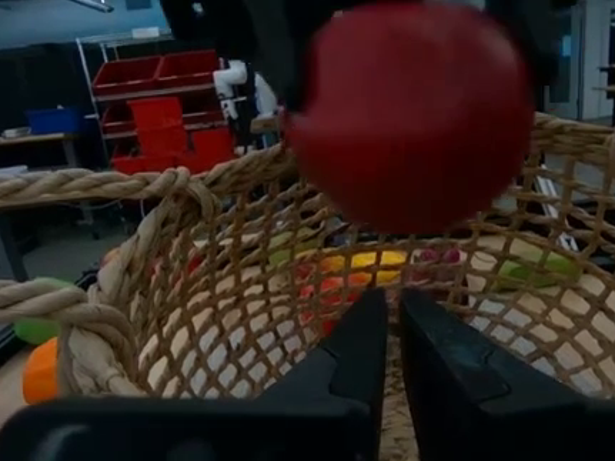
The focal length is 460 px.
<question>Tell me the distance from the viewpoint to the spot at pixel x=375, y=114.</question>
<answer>11.2 cm.</answer>
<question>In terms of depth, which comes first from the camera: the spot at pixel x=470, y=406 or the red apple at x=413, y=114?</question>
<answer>The spot at pixel x=470, y=406.</answer>
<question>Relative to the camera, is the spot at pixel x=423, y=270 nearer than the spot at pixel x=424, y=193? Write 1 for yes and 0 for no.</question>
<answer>0</answer>
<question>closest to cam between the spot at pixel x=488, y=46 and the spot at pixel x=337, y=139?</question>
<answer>The spot at pixel x=488, y=46.</answer>
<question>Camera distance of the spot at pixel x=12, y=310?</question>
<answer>11.9 cm.</answer>
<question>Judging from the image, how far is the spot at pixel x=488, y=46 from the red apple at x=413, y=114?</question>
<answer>2.5 cm.</answer>
